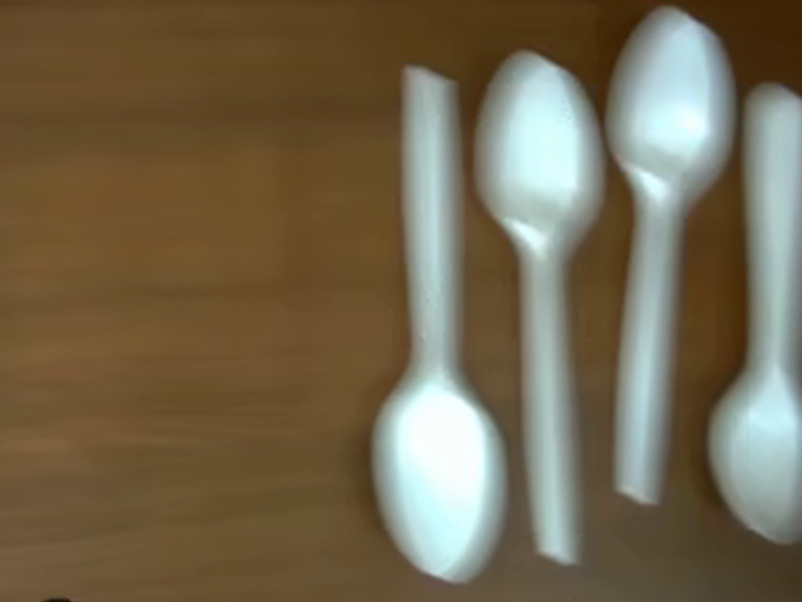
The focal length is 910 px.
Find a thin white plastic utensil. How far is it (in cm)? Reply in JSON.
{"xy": [538, 124], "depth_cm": 30.7}
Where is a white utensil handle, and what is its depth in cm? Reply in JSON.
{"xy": [786, 132], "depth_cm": 33.0}
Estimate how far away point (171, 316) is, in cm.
29.5
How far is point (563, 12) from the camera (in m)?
0.328
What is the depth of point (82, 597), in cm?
28.2
